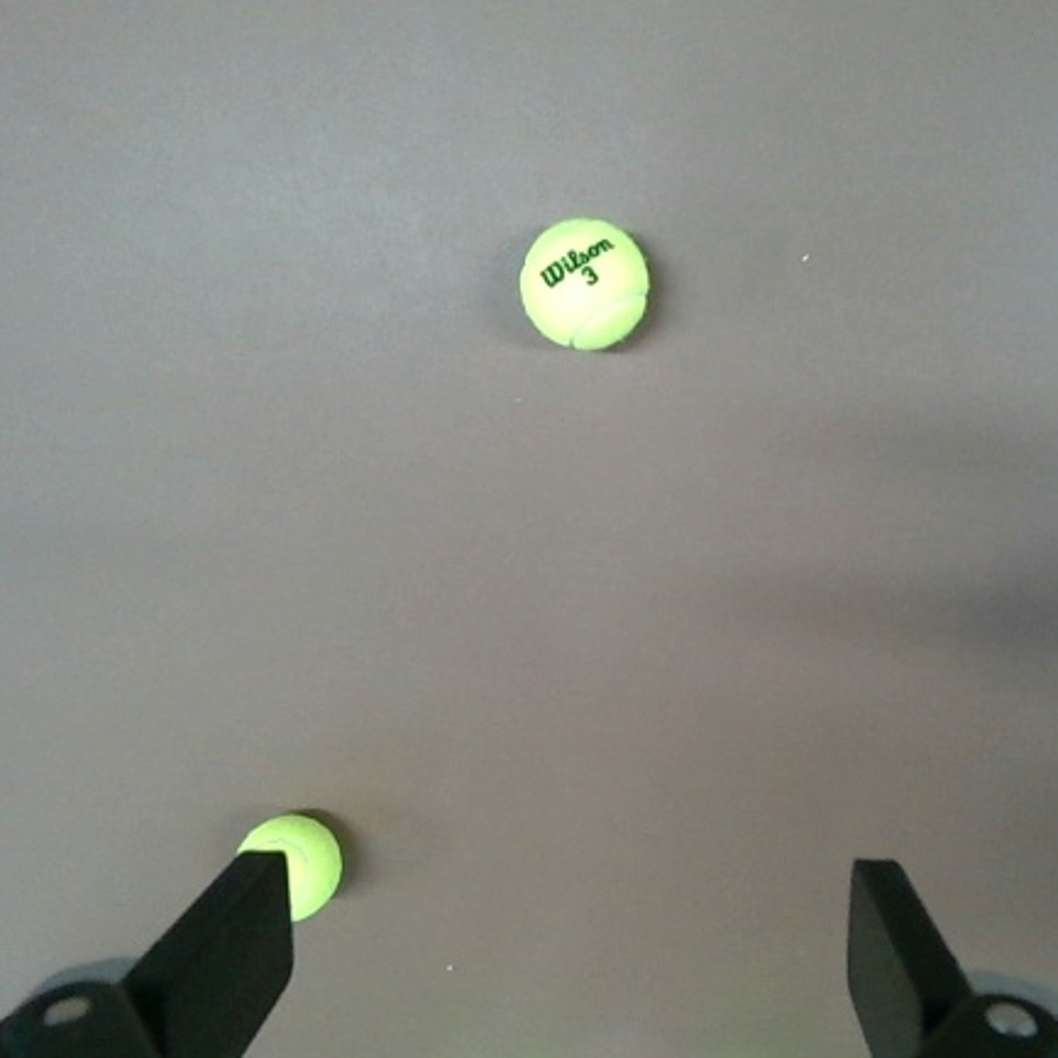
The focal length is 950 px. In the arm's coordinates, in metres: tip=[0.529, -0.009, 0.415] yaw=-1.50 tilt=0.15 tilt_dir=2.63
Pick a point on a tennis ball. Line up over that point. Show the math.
Tennis ball: at (582, 277)
Spot straight below the gripper: (669, 511)
Error right in the image: about -0.040 m
Error up in the image: about 0.133 m
Image right, in the arm's axes = (cos(yaw), sin(yaw)) = (cos(-1.50), sin(-1.50)) = (0.071, -0.997)
Image up, in the arm's axes = (-sin(yaw), cos(yaw)) = (0.997, 0.071)
Move = error right * image right + error up * image up = -0.040 * (0.071, -0.997) + 0.133 * (0.997, 0.071) = (0.130, 0.049) m
Target = tip + move = (0.529, -0.009) + (0.130, 0.049) = (0.659, 0.040) m
Distance to move = sqrt(0.130^2 + 0.049^2) = 0.139 m
Lined up before moving (within 0.02 m)? 0.139 >= 0.02, so no
